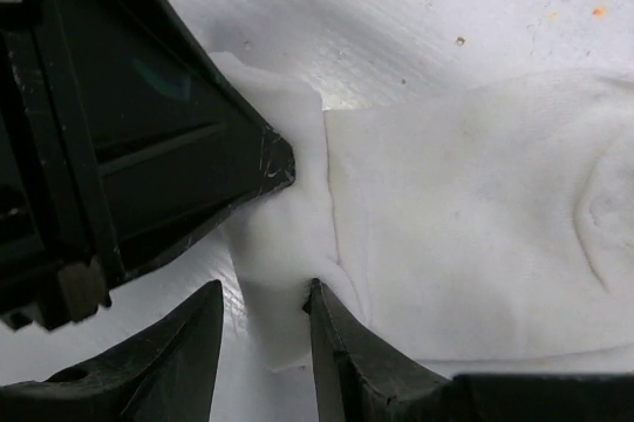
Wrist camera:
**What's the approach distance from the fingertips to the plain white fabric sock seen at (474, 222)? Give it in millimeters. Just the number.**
23

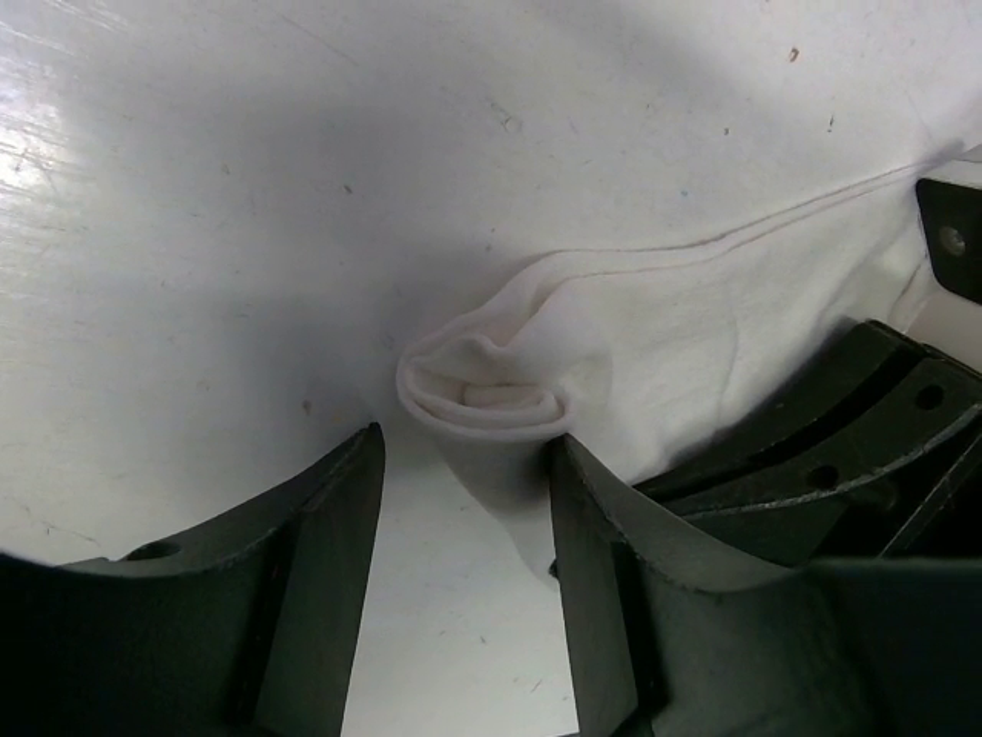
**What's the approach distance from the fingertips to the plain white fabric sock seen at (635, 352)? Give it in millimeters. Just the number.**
32

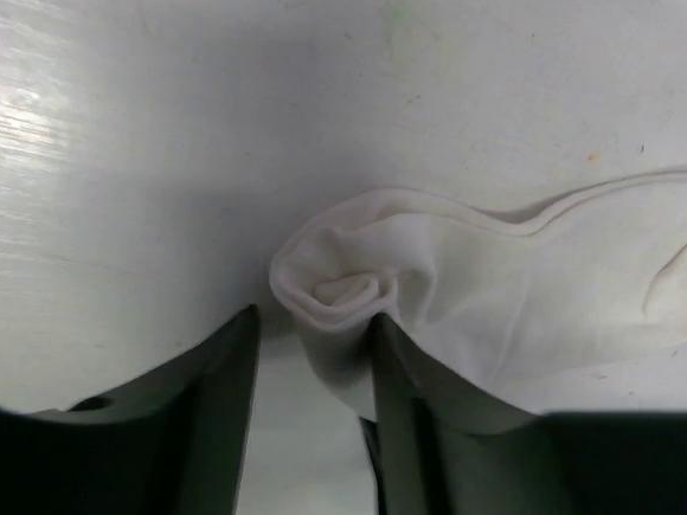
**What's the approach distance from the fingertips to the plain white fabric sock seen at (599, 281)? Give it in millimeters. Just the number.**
40

